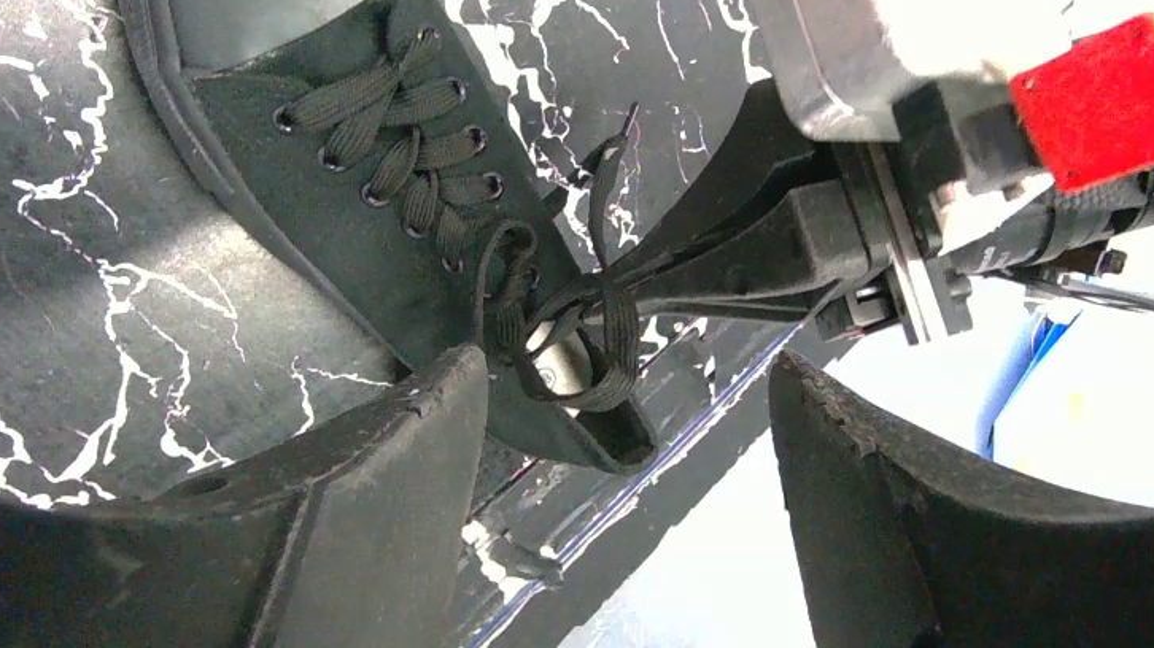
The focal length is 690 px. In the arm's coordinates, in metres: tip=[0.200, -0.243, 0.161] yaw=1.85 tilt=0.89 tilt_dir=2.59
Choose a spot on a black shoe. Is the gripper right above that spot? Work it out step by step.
Black shoe: at (337, 127)
Where the gripper would land: (404, 248)
Gap right in the image ~ -0.019 m
Gap up in the image ~ 0.041 m
Image right, in the arm's axes = (cos(yaw), sin(yaw)) = (cos(1.85), sin(1.85)) = (-0.276, 0.961)
Image up, in the arm's axes = (-sin(yaw), cos(yaw)) = (-0.961, -0.276)
Move = gap right * image right + gap up * image up = -0.019 * (-0.276, 0.961) + 0.041 * (-0.961, -0.276) = (-0.034, -0.030) m
Goal = tip + move = (0.200, -0.243) + (-0.034, -0.030) = (0.166, -0.273) m
Distance to move = sqrt((-0.034)**2 + (-0.030)**2) = 0.045 m
Lined up (within 0.02 m)? 0.045 >= 0.02, so no
